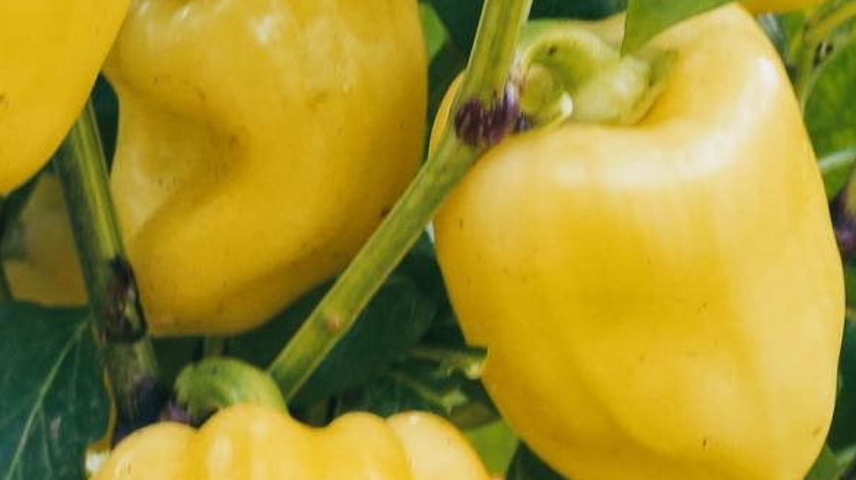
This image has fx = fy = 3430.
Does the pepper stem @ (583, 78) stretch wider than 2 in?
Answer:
No.
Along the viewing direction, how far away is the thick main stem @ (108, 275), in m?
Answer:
0.661
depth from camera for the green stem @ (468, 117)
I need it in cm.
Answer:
59.4
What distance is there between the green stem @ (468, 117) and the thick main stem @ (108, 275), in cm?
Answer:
9.8
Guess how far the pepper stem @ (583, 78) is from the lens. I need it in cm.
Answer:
60.2
